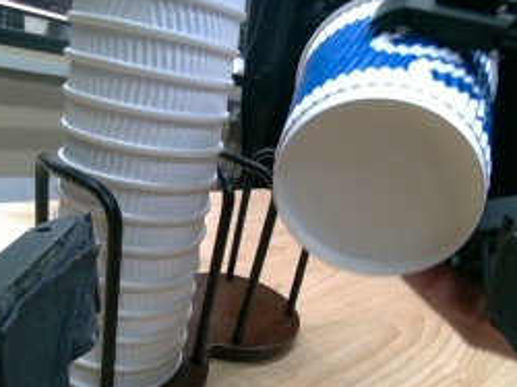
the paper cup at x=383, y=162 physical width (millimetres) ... 53
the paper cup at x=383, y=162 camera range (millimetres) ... 116
